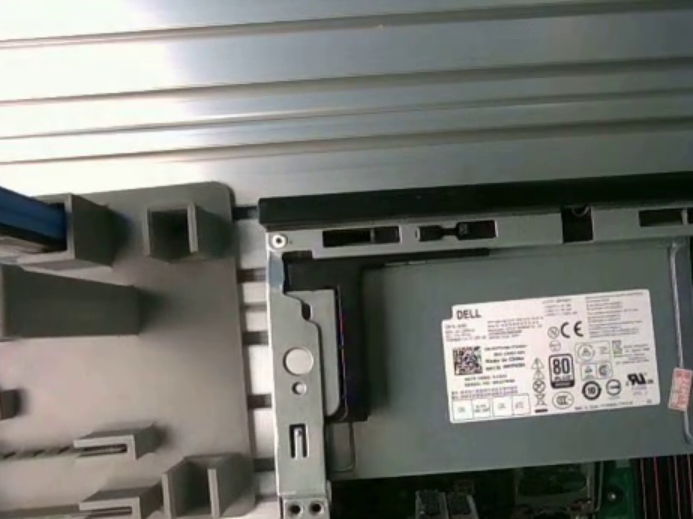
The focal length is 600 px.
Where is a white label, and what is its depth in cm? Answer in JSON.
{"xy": [578, 353], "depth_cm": 21.6}
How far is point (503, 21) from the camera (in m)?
0.38
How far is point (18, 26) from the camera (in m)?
0.38
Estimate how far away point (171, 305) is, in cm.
36.6
